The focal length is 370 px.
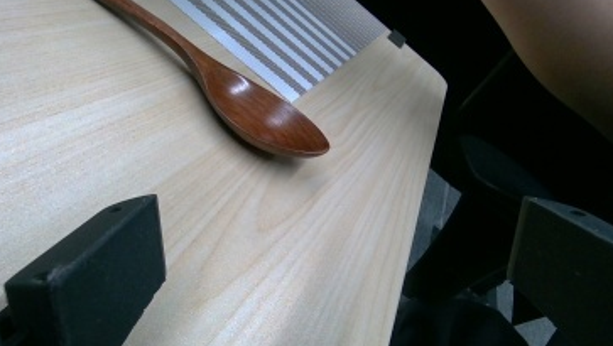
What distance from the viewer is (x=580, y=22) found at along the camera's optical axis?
254 millimetres

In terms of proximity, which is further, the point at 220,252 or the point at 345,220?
the point at 345,220

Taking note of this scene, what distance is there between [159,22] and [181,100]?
4.4 centimetres

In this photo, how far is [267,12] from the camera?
283mm

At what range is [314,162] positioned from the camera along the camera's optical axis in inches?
7.54

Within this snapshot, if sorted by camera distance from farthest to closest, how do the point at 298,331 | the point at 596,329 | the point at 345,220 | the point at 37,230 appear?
the point at 345,220 → the point at 298,331 → the point at 37,230 → the point at 596,329

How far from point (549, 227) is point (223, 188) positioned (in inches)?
4.29

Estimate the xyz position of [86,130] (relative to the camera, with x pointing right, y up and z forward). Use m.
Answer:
(-0.077, 0.015, 0.128)

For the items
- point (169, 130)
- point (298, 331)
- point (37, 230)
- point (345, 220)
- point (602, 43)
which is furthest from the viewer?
point (602, 43)

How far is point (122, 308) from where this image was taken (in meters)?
0.070

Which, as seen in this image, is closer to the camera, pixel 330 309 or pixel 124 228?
pixel 124 228

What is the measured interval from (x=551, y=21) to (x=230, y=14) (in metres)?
0.223

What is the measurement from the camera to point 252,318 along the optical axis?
0.117 m

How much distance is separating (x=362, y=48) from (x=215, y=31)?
0.176m

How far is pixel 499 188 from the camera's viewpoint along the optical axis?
13.35 inches

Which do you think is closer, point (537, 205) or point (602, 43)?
point (537, 205)

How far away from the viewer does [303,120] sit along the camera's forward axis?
18.1 cm

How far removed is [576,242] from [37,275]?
9.8 cm

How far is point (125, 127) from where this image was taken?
0.138 m

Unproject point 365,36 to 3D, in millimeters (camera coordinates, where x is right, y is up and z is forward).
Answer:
(61, 142, 385)

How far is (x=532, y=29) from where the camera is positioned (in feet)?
0.882

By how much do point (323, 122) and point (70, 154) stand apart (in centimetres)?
13.8

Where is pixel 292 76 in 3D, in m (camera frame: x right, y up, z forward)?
(-0.009, 0.062, 0.238)
